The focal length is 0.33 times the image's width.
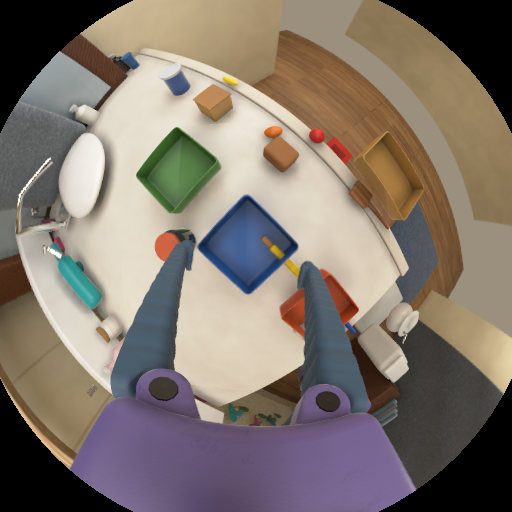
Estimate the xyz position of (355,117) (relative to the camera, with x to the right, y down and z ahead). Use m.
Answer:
(0.950, -1.322, 1.053)

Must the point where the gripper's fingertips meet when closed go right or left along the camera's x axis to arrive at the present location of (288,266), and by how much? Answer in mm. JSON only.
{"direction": "right", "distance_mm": 83}

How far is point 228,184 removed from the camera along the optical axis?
369mm

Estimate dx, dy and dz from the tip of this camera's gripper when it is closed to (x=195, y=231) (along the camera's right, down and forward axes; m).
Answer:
(-0.130, -0.072, 0.091)

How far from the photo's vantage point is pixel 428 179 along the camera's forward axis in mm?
1131

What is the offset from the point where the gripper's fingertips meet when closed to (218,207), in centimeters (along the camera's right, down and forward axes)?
(-7.1, -12.6, 7.9)

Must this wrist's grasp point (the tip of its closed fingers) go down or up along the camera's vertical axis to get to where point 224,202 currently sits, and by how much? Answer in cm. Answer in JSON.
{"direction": "up", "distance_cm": 13.7}

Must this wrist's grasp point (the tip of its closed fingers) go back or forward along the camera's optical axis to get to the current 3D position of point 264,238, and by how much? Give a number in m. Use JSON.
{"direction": "forward", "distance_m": 0.033}

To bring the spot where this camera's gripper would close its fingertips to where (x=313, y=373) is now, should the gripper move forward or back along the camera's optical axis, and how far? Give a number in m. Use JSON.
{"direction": "back", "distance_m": 0.236}

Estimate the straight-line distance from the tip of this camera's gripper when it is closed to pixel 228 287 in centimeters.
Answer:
14.7

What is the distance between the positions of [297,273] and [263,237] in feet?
0.342

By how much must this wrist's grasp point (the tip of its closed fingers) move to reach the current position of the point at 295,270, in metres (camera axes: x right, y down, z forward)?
(0.099, 0.017, 0.047)

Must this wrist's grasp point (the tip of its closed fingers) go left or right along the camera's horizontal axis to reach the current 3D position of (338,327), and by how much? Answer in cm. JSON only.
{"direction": "right", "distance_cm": 7.1}

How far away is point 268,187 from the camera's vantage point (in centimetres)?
37.0

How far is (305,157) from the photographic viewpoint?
352 mm

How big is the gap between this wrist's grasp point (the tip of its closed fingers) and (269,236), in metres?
0.081

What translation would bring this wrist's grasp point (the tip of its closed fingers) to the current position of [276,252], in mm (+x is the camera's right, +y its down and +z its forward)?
(57, -20, 36)

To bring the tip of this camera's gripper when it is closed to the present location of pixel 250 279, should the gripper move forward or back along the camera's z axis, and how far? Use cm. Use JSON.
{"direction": "forward", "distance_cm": 6.4}
